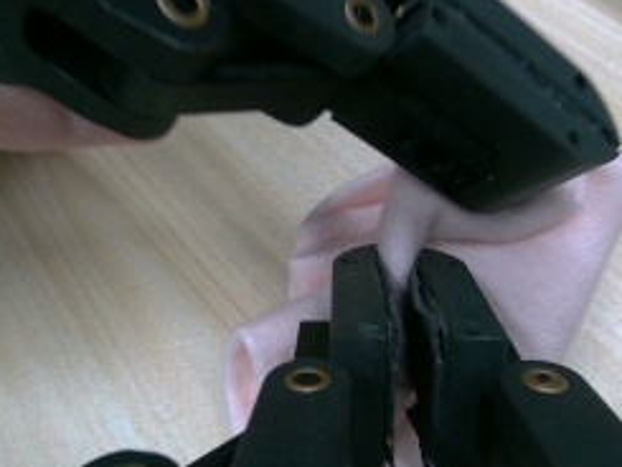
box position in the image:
Not found
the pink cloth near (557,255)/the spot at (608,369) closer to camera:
The pink cloth near (557,255)
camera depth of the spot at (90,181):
15.7 centimetres
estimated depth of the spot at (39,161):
16.2 centimetres
